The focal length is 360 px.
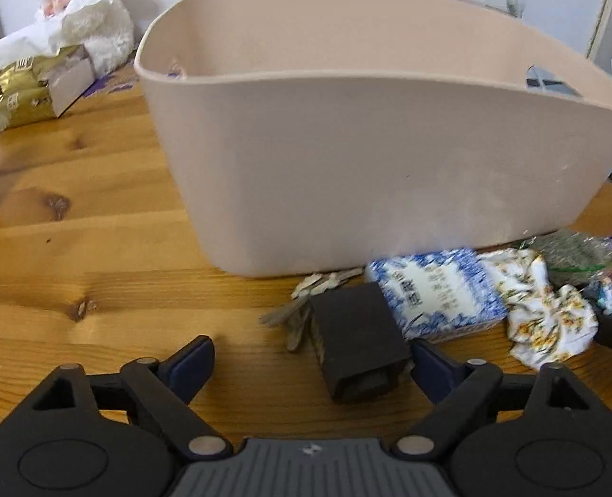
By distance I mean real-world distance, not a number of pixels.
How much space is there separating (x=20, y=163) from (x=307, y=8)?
0.314 meters

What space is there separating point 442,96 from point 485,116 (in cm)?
2.3

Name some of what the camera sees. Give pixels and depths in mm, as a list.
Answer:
- beige bin (359, 147): 123 mm
- dark box (357, 344): 136 mm
- blue-patterned packet (440, 297): 160 mm

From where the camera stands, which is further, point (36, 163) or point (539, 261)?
point (36, 163)

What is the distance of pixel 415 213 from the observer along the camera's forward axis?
0.160 m

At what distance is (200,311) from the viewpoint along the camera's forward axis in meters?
0.177

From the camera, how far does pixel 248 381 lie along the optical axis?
0.506ft

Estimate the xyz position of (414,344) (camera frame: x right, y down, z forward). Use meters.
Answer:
(0.044, 0.039, 0.136)

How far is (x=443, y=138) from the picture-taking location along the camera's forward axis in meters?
0.123

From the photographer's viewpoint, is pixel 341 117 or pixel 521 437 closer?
pixel 521 437

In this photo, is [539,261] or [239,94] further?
[539,261]

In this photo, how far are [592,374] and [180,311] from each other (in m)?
0.242

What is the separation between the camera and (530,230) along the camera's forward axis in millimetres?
198

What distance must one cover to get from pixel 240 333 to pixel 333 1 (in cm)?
26.0

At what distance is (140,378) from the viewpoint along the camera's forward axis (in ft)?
0.277

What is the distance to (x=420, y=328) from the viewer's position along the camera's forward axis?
150 mm

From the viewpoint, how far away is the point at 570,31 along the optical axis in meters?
0.481

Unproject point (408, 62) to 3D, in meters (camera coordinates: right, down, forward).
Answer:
(0.095, -0.175, 0.289)
